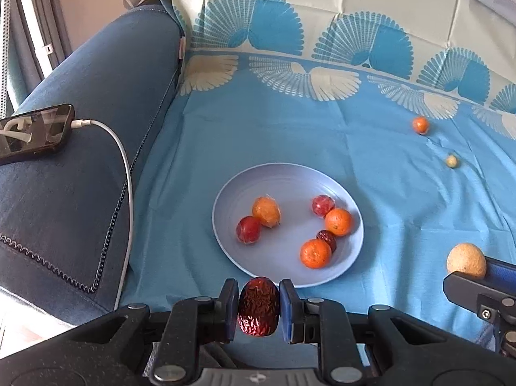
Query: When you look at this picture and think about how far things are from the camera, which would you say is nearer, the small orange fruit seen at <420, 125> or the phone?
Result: phone
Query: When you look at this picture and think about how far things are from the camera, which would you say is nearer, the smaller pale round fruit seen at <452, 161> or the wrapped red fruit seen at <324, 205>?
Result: wrapped red fruit
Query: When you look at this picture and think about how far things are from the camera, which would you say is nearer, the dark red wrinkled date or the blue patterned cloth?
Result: dark red wrinkled date
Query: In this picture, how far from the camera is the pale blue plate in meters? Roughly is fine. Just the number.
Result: 0.40
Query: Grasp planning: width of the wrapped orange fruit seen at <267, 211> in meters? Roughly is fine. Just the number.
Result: 0.04
